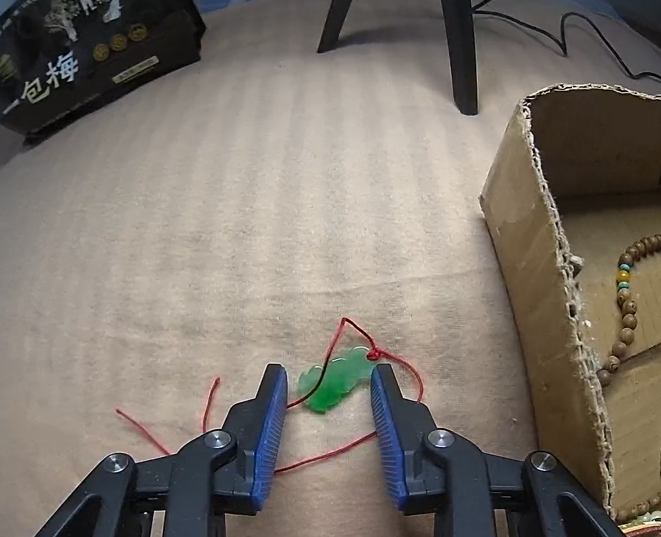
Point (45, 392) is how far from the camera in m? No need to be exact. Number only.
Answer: 0.14
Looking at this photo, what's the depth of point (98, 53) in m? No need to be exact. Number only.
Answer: 0.20
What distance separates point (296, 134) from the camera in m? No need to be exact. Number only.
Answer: 0.18
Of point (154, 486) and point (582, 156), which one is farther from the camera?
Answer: point (582, 156)
